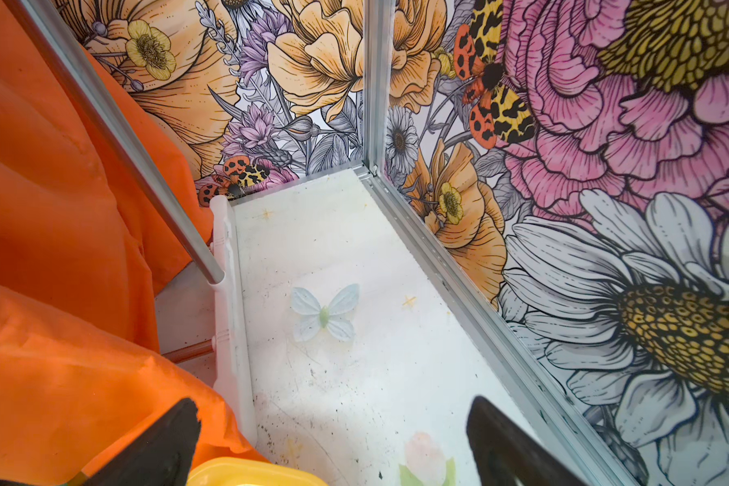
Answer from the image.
### Figure out whether the yellow tray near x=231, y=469 lies left or right of the hand.
left

### Tool tip moves 53 millimetres along its heading. Still short of the yellow tray afterwards? Answer yes or no.
yes

### Up or down, going by the wrist camera, to point the end effector at the yellow tray?
down

